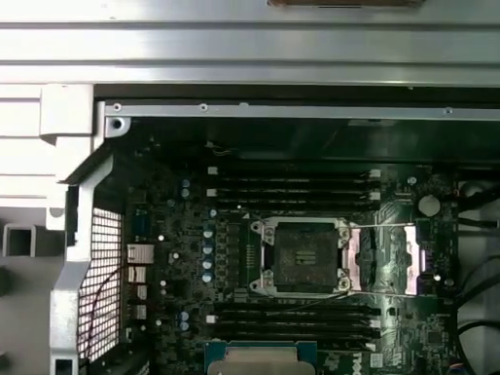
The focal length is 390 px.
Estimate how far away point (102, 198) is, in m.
0.280
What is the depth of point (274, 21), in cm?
39.0
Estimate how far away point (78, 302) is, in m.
0.218
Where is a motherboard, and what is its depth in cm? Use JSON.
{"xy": [331, 253], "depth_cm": 35.9}
